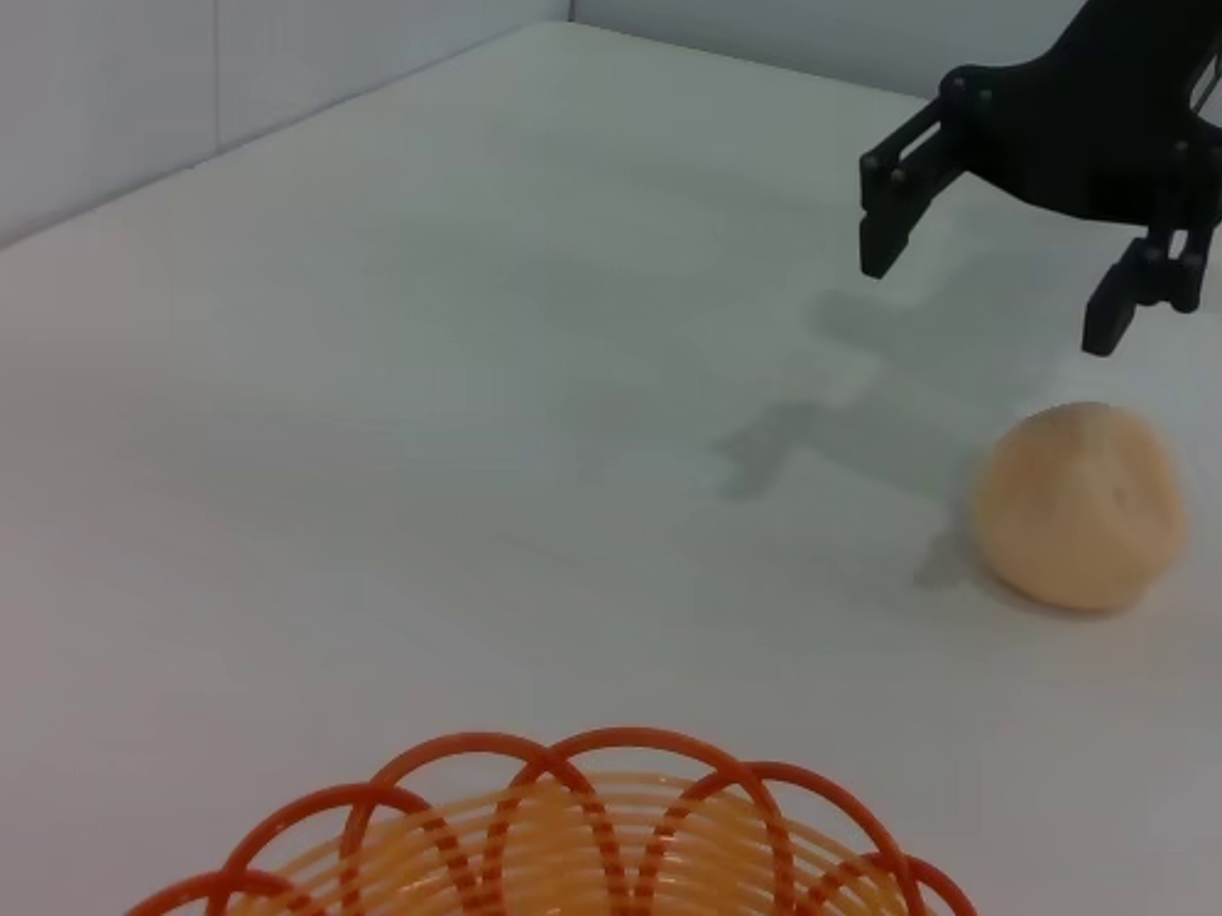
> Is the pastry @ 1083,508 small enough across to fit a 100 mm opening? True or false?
True
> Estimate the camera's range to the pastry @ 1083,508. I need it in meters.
Close to 0.434 m.
